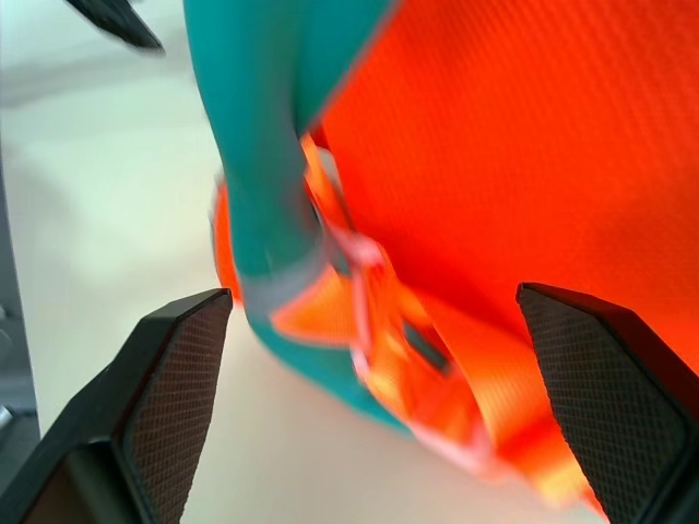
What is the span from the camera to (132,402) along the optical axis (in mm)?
59

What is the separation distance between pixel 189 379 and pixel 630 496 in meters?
0.07

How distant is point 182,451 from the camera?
0.235 ft

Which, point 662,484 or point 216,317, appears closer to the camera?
point 662,484

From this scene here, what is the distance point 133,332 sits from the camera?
74mm

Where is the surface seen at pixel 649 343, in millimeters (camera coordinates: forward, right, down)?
(67, 49, 13)

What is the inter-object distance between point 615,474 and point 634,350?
0.02m

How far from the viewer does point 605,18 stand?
8.1 cm

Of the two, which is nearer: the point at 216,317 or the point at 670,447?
the point at 670,447

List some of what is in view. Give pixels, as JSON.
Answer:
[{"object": "teal strap", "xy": [274, 164]}]

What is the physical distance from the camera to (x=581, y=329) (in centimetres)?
7.7

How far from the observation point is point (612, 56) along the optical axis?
3.20 inches

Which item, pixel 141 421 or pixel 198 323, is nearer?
pixel 141 421

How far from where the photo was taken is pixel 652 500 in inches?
2.42

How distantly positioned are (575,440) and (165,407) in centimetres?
7.4

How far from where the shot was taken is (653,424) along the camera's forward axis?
0.202ft

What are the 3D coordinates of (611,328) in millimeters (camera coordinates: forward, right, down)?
(70, 44, 11)
